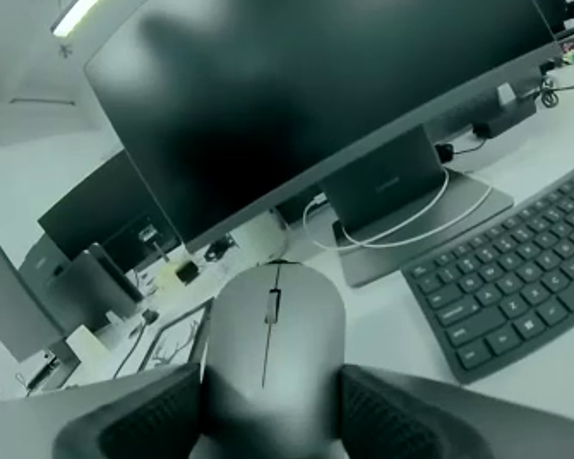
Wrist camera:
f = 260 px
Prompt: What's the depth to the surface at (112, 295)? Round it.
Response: 0.67 m.

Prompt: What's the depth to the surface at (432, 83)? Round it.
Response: 0.23 m.

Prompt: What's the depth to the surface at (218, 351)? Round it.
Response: 0.09 m.

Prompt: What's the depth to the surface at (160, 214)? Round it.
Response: 0.86 m.

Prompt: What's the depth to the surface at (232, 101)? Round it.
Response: 0.27 m.

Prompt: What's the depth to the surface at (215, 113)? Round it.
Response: 0.27 m.

